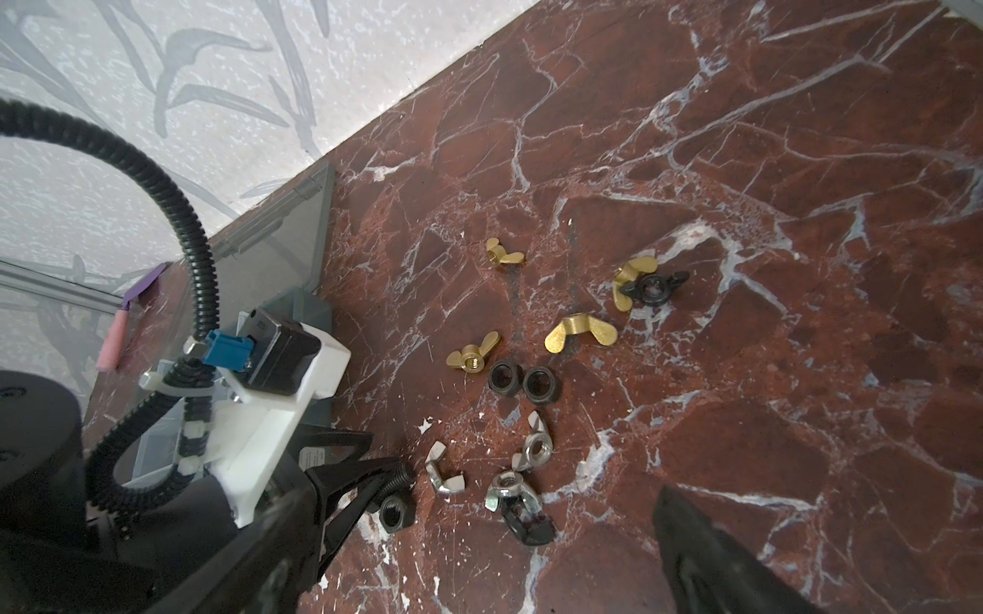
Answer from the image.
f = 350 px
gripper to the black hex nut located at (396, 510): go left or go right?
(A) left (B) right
A
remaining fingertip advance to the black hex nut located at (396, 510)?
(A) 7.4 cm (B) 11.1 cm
B
